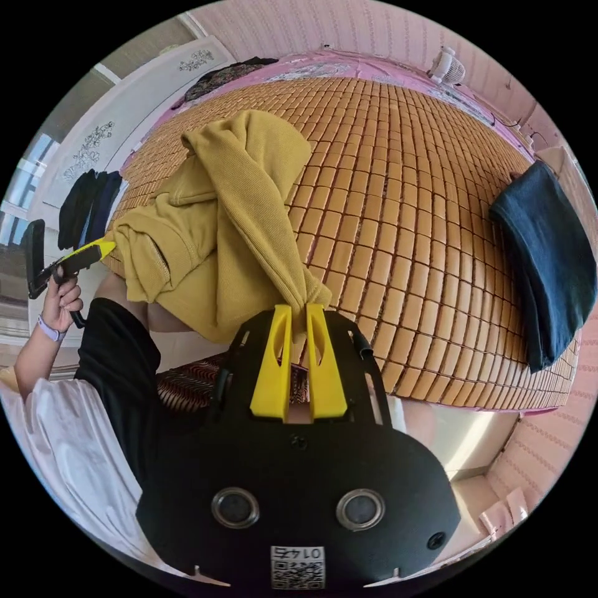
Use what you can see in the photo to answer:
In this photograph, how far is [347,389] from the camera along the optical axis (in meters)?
0.065

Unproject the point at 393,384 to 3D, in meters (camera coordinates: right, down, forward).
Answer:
(0.114, 0.093, 0.181)

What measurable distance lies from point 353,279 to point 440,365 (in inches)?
6.22

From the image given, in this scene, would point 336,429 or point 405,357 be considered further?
point 405,357

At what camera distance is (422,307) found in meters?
0.180

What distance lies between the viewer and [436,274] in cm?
17.7

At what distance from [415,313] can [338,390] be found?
0.170m

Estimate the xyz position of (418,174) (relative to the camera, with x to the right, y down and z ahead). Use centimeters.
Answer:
(18.6, -20.3, 18.6)

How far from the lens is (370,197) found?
0.652 ft

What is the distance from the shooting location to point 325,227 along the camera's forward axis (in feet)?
0.683

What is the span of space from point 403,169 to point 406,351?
265 mm

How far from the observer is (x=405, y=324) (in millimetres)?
182

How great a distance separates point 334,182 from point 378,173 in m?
0.070

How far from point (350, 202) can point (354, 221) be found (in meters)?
0.030

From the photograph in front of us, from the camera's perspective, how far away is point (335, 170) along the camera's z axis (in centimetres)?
21.1

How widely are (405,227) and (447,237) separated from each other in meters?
0.065

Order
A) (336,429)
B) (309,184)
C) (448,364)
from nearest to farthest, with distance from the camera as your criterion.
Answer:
1. (336,429)
2. (448,364)
3. (309,184)

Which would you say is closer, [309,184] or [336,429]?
[336,429]

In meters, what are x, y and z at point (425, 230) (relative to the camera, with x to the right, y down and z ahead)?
(0.167, -0.099, 0.182)

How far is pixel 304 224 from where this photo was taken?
21.4 centimetres

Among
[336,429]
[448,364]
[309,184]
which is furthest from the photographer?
[309,184]

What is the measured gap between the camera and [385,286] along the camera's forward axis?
191 mm
